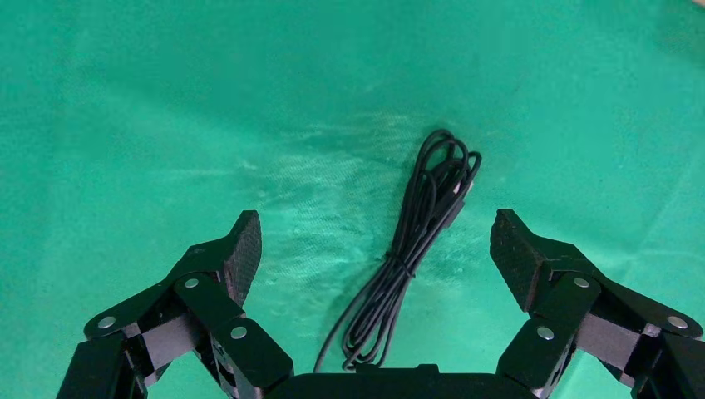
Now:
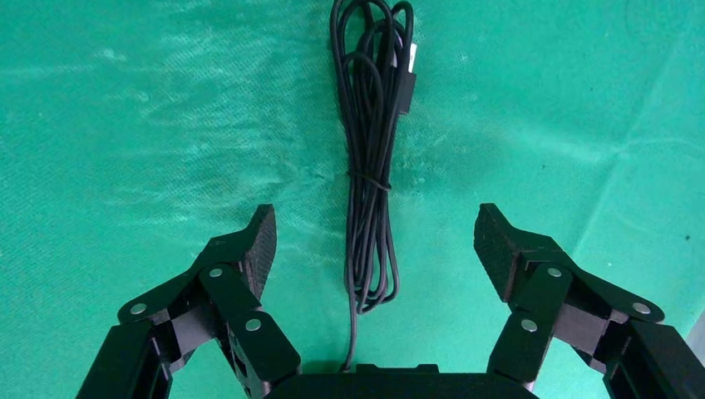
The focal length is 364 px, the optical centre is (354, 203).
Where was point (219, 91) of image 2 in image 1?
[314, 192]
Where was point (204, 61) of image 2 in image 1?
[308, 172]
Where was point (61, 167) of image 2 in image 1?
[193, 238]
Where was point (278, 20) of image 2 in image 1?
[365, 146]
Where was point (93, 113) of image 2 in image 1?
[224, 202]
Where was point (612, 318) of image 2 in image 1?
on the gripper
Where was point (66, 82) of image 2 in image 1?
[211, 180]
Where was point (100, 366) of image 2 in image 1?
on the gripper
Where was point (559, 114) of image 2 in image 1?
[579, 225]
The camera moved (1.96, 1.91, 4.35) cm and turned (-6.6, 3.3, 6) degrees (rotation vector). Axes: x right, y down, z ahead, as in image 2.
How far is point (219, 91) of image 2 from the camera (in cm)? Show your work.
Match in image 1: (314, 192)
Lens distortion: small
Corrected for the turn = (314, 192) rotated by (6.6, -3.3, -6) degrees = (289, 155)
Parallax in x = 289 − 219 = 70 px
Pixels from centre = 289 − 354 = -65 px
Depth = (focal length × move right − pixels from centre × move ahead) ÷ parallax = (364 × 1.96 − (-65) × 4.35) ÷ 70 = (713.44 − (-282.75)) ÷ 70 = 996.19 ÷ 70 = 14.2 cm
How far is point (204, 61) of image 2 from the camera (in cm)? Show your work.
Match in image 1: (308, 172)
Lens distortion: small
Corrected for the turn = (308, 172) rotated by (6.6, -3.3, -6) degrees = (280, 135)
Parallax in x = 280 − 204 = 76 px
Pixels from centre = 280 − 354 = -74 px
Depth = (focal length × move right − pixels from centre × move ahead) ÷ parallax = (364 × 1.96 − (-74) × 4.35) ÷ 76 = (713.44 − (-321.9)) ÷ 76 = 1035.34 ÷ 76 = 13.6 cm
